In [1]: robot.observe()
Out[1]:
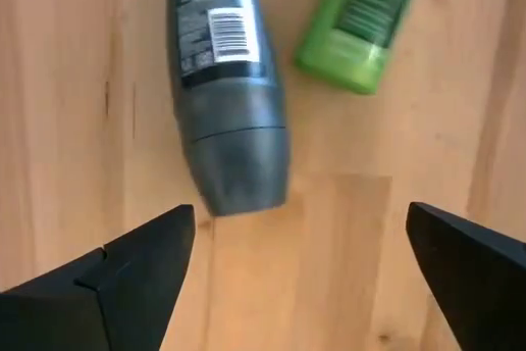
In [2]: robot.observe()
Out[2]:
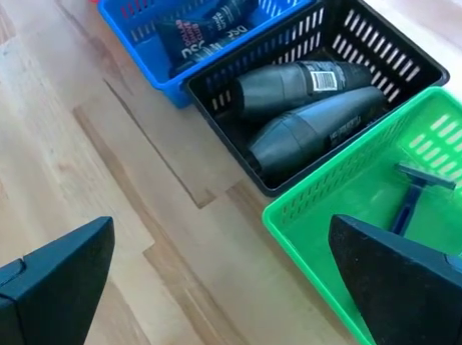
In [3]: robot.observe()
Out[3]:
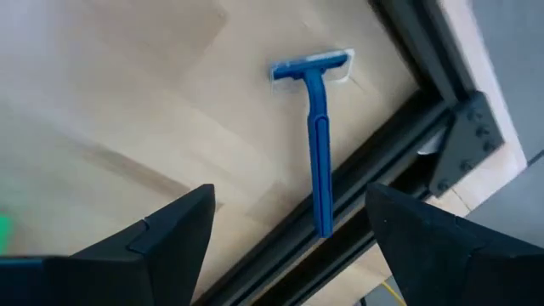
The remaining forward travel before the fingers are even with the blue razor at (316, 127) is 4 centimetres.
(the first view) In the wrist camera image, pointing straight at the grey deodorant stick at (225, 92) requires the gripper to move up.
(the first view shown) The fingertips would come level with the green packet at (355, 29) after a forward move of 5 centimetres.
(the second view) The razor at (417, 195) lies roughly 20 centimetres from the fingertips.
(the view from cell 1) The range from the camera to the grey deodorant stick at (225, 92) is 12 centimetres.
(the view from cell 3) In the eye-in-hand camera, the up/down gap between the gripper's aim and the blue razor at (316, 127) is 2 centimetres up.
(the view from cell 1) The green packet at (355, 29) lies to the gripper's right.
